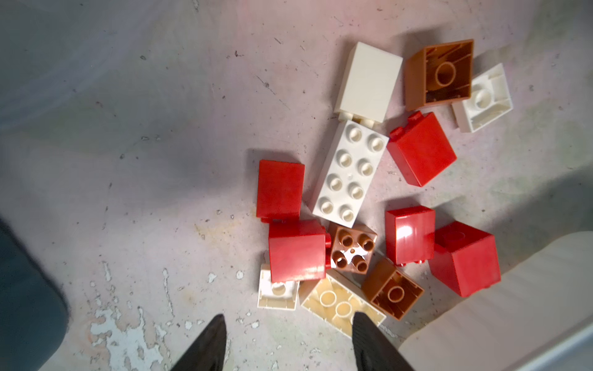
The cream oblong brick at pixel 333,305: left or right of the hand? right
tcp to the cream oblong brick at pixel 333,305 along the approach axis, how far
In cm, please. around 4.8 centimeters
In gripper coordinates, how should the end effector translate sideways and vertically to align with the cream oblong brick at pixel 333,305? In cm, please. 3.5 centimeters right; 5.6 centimeters down
